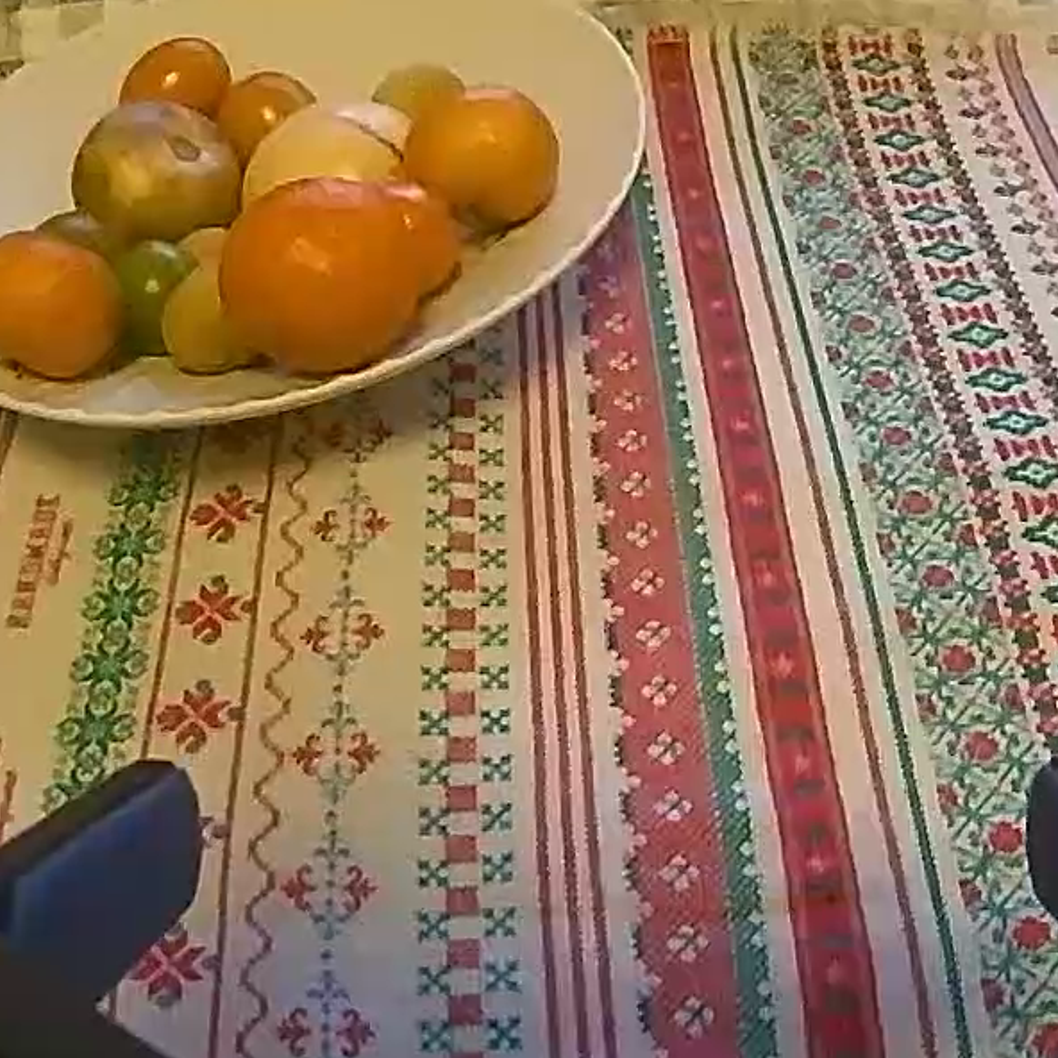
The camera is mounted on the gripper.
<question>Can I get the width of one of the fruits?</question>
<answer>39 mm</answer>
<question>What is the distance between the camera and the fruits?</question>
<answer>244 mm</answer>
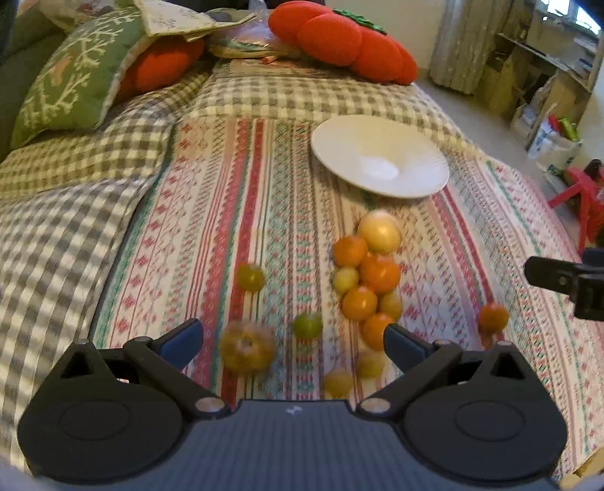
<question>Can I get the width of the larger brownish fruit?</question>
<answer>45 mm</answer>
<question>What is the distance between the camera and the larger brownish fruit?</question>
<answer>208 mm</answer>
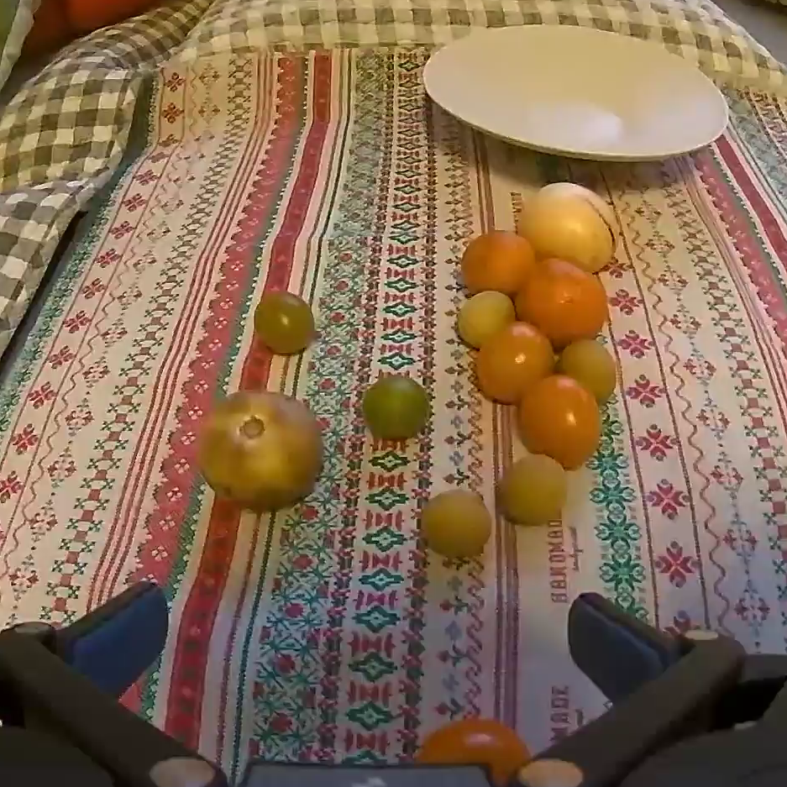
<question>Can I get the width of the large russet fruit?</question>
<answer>47 mm</answer>
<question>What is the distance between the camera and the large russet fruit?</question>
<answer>223 mm</answer>
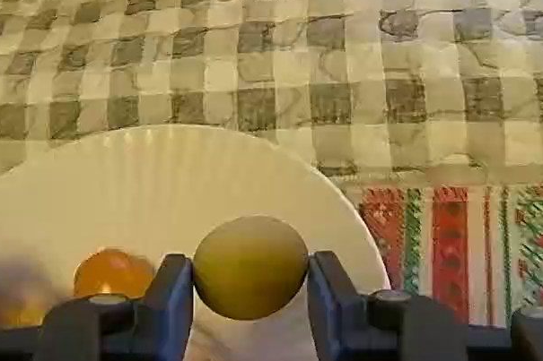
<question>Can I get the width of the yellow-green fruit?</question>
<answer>22 mm</answer>
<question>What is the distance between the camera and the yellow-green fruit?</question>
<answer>125 mm</answer>
